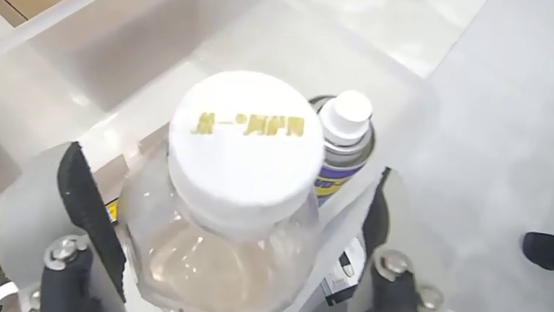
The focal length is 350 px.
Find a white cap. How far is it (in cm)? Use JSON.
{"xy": [346, 114], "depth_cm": 15.3}
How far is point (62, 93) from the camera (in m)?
0.227
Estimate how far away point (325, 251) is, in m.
0.148
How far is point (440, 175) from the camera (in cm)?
114.1
